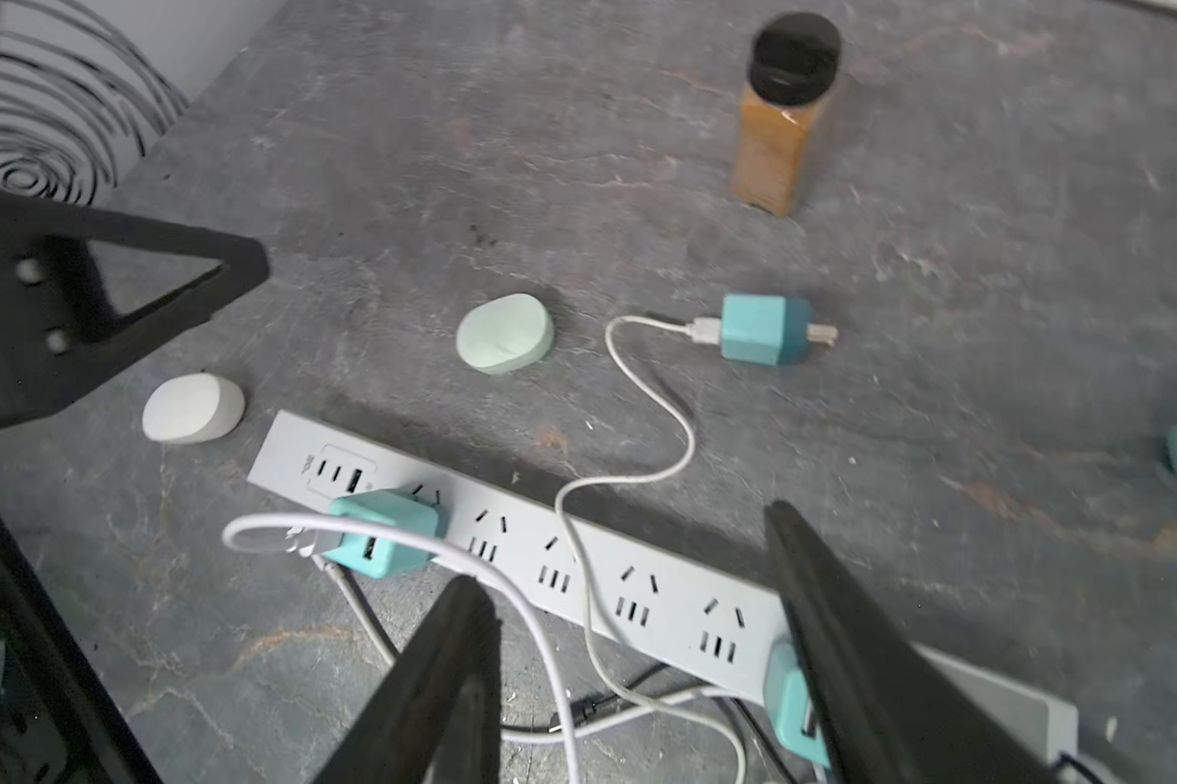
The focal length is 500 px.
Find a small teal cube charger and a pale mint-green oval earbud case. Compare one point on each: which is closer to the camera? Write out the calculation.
Small teal cube charger: at (764, 329), depth ≈ 29.1 cm
Pale mint-green oval earbud case: at (505, 333), depth ≈ 32.9 cm
Comparison: 29.1 < 32.9
Closer: small teal cube charger
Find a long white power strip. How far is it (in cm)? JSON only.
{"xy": [541, 548], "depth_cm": 26.5}
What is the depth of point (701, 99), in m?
0.443
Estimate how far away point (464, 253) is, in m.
0.391
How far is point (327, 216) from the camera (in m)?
0.415
